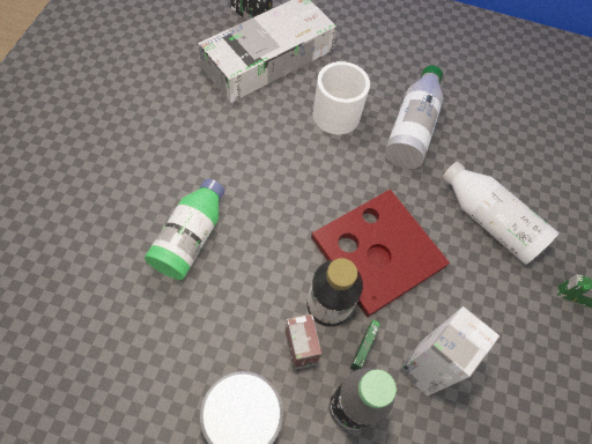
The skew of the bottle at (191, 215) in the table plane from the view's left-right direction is 66°.
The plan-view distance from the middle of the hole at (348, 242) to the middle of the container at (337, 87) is 21.1 cm.
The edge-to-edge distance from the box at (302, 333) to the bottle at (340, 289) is 1.2 cm.
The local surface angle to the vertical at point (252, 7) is 0°.
